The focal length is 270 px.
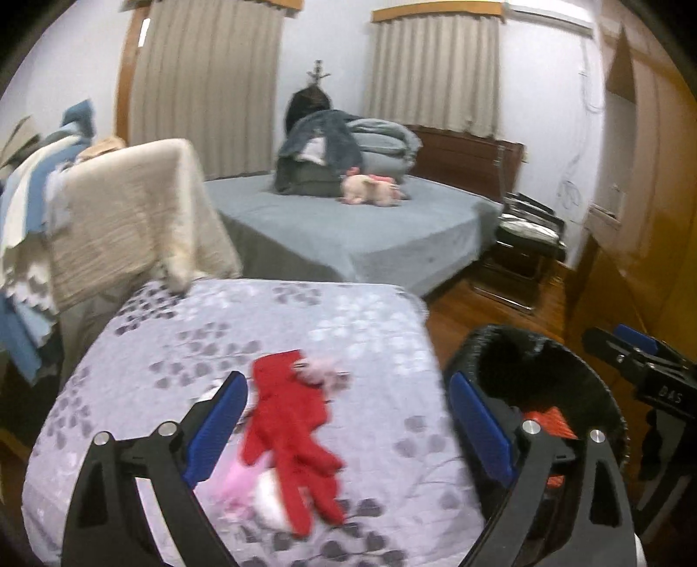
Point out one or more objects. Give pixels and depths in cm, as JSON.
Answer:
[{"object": "black-lined trash bin", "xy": [544, 349], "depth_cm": 37.8}, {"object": "red glove", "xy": [292, 431], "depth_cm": 21.9}, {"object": "flowered grey cover", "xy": [270, 331], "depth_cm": 39.8}, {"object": "white scrap", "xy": [265, 493], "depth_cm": 16.5}]

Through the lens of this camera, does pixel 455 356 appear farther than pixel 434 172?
No

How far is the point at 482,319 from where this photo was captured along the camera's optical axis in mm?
1322

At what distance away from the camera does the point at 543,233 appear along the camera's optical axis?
120.3 cm

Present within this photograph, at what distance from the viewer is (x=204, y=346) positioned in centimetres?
35.2

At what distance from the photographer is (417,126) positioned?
2225 millimetres

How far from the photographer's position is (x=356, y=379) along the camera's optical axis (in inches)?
13.08

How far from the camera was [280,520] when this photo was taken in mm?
151

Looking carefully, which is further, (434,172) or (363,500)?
(434,172)

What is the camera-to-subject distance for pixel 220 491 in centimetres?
17.4

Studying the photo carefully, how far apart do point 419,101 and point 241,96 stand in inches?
68.68

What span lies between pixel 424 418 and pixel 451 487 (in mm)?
92

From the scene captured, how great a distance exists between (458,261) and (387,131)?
857 mm

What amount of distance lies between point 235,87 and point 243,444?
9.118 ft

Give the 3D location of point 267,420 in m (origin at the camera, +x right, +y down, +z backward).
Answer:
(-0.078, 0.118, -0.231)

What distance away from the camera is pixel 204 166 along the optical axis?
2002mm

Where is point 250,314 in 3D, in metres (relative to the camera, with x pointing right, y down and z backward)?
(-0.163, 0.029, -0.427)

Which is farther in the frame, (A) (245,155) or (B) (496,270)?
(A) (245,155)
